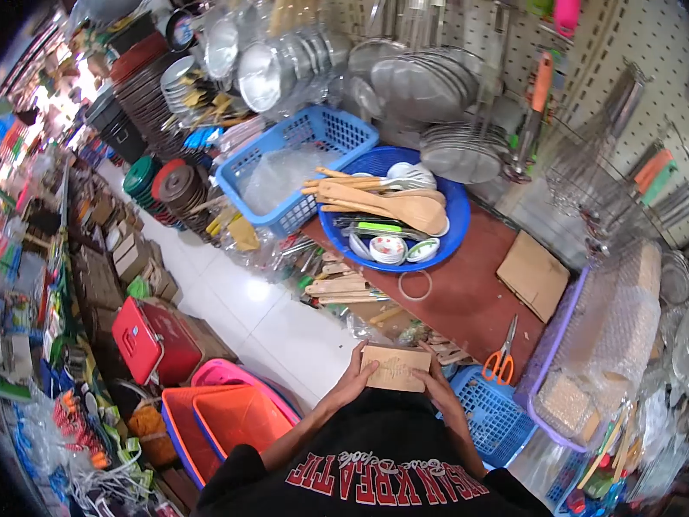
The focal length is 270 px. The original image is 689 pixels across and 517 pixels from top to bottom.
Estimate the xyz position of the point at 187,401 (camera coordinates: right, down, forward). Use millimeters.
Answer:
(-647, 569, 814)

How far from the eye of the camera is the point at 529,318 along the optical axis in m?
0.567

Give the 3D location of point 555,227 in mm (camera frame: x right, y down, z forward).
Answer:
(597, -92, 574)

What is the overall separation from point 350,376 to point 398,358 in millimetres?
98

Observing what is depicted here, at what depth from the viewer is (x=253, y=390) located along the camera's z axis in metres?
1.188

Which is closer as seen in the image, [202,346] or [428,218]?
[428,218]

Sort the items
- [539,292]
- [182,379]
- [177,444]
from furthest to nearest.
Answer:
[182,379] → [177,444] → [539,292]

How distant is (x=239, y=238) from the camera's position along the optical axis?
3.540ft

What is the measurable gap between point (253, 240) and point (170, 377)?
764 millimetres

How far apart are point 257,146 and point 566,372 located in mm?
996

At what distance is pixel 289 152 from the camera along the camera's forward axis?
30.52 inches

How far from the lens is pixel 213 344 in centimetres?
129.1

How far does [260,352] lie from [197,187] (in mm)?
998

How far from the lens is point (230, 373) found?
1.153 meters

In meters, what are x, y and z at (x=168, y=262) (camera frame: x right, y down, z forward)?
(-1.416, 0.031, 1.792)

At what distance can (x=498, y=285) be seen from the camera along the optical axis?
24.01 inches

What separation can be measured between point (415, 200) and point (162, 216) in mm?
1716

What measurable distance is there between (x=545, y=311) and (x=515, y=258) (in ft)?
0.552

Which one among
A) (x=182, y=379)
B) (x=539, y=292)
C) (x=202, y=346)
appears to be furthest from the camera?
(x=202, y=346)

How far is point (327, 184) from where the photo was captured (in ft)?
1.852

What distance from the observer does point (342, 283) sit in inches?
39.75

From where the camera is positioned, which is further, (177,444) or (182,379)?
(182,379)

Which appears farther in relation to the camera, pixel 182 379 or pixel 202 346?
pixel 202 346
